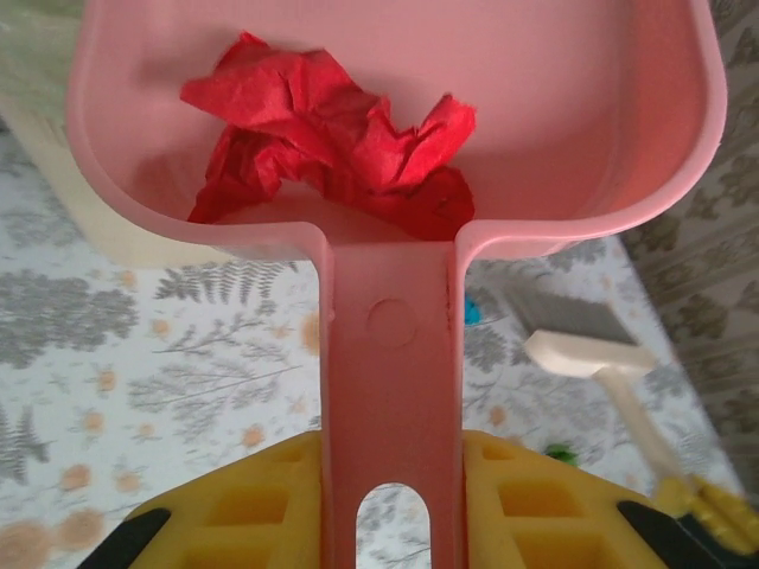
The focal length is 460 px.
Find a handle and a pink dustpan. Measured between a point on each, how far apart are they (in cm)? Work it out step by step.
Handle: pixel (391, 358), depth ~ 8.3 cm
Pink dustpan: pixel (597, 95), depth ~ 11.9 cm
Gap across the image ~ 8.2 cm
Depth gap = 11.9 - 8.3 = 3.6 cm
Straight-line distance = sqrt(gap across the image**2 + depth gap**2) = sqrt(8.2**2 + 3.6**2) = 9.0 cm
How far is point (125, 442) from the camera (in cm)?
38.7
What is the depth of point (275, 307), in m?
0.475
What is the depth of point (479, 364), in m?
0.530
